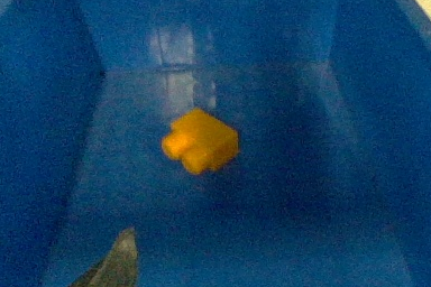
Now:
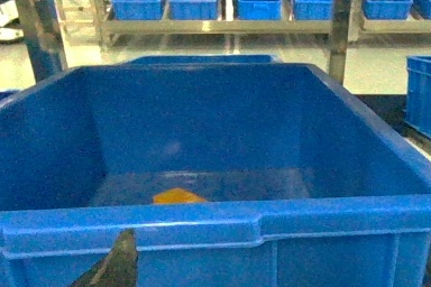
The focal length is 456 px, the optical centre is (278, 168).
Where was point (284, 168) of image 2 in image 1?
[313, 62]
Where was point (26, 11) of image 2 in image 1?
out of view
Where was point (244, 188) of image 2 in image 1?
[269, 94]
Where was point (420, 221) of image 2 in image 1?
out of view
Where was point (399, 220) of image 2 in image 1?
out of view
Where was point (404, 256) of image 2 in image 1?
out of view
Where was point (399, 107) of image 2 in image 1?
out of view
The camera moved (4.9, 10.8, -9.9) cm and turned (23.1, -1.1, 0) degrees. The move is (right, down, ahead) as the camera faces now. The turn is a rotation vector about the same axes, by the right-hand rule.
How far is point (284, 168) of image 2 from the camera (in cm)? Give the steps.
Match in image 1: (313, 62)
Lens distortion: small
Corrected for the turn = (313, 62) rotated by (-23.1, 1.1, 0) degrees = (322, 249)
Disparity in y = 249 - 168 = 81 px
Pixels from centre = 249 - 168 = 81 px
Depth = (focal length * move down - pixels from centre * move ahead) / disparity = (456 * 10.8 - 81 * (-9.9)) / 81 = (4924.8 - (-801.9)) / 81 = 5726.7 / 81 = 70.7 cm
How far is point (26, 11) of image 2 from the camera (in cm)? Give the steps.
Match in image 1: out of view, so can't triangulate
Estimated depth ≈ 95.4 cm
